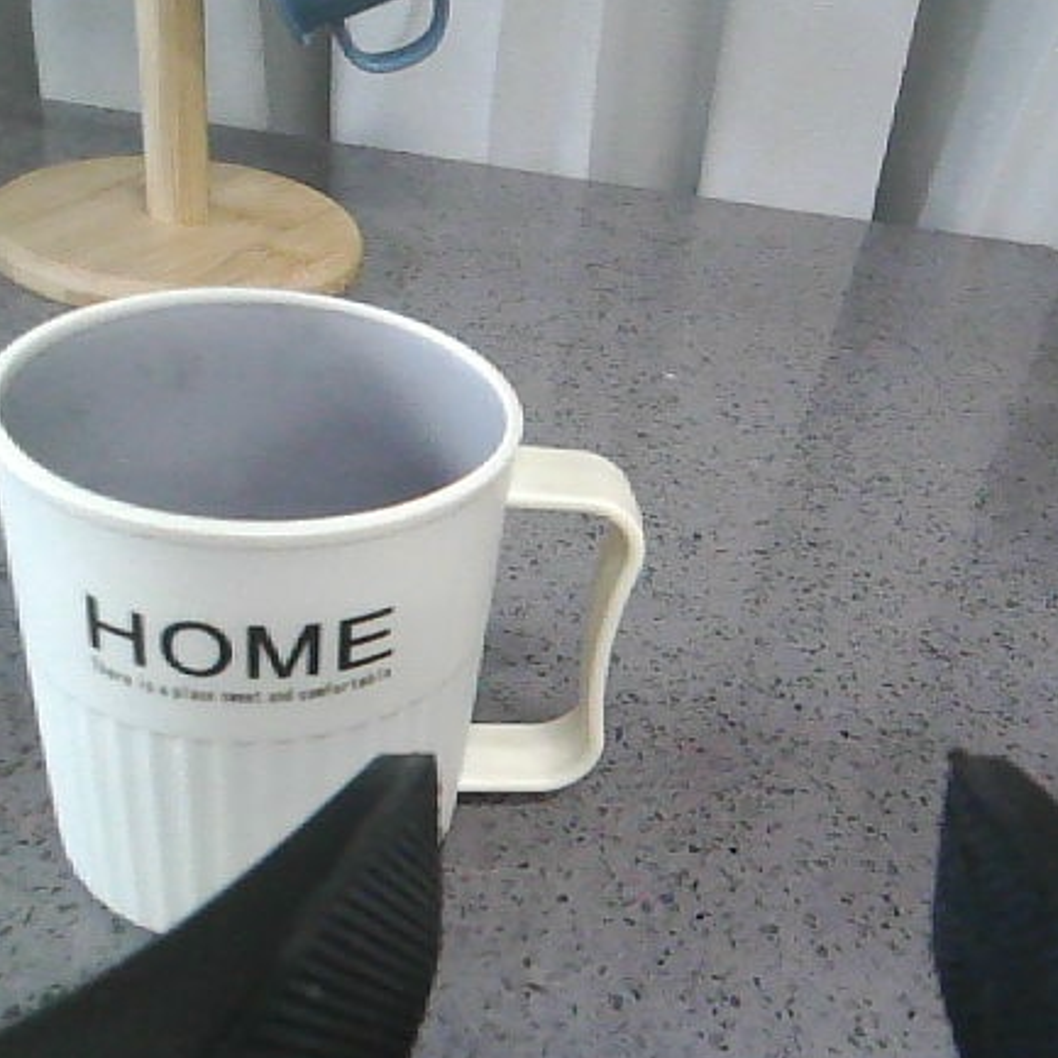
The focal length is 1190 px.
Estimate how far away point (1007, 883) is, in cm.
9.8
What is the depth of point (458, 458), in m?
0.232
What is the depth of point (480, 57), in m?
0.581
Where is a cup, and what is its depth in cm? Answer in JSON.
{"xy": [260, 487], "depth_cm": 25.1}
